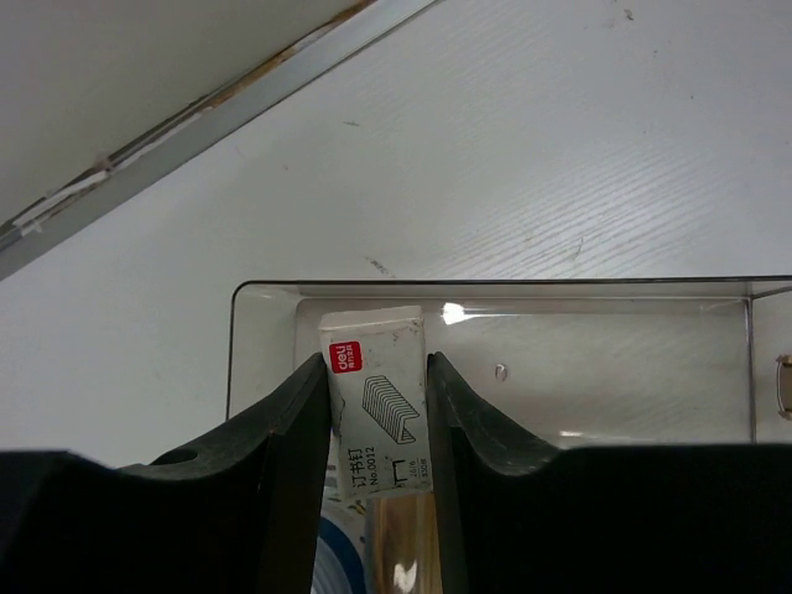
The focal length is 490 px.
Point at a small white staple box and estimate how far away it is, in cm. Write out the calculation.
Pixel: (373, 349)
Edge pixels: (369, 310), (386, 494)
Size in the image = √((386 − 369)² + (494 − 310)²) = 185 px
Real size ≈ 5.3 cm
Distance from the camera = focal length × real size ÷ size in the image = 490 × 5.3 ÷ 185 = 14.0 cm
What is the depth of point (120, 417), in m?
0.299
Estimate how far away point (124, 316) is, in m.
0.305
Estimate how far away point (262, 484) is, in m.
0.066
